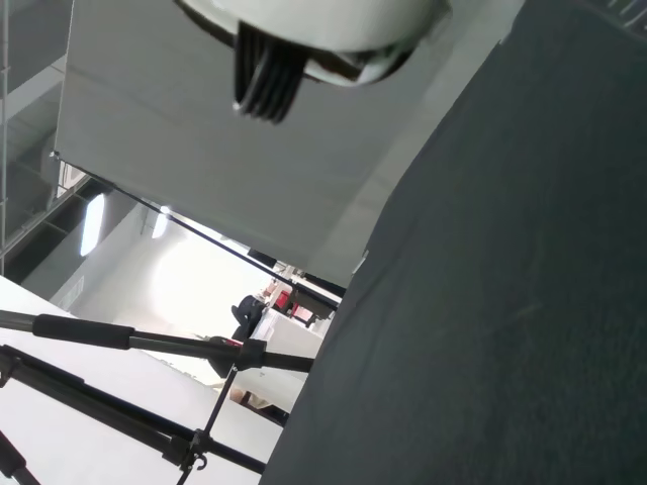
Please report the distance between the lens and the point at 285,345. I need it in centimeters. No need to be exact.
The point at 285,345 sits about 255 cm away.
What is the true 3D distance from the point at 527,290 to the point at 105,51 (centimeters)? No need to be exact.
About 139 cm.
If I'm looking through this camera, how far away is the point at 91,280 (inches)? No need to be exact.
It's 275 in away.
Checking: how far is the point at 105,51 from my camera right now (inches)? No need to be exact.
Roughly 56 in.
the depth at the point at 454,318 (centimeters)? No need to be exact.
About 33 cm.
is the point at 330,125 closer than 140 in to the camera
Yes.
